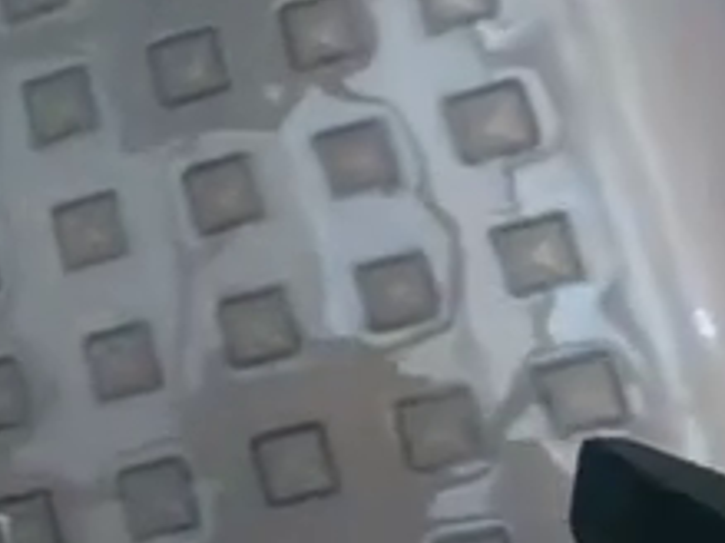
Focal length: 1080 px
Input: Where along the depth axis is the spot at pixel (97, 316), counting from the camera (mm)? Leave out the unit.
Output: 136
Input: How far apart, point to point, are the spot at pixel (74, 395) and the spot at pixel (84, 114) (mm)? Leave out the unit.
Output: 38
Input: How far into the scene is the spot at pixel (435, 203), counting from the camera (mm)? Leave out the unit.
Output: 144
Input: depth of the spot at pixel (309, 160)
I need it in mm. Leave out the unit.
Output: 144
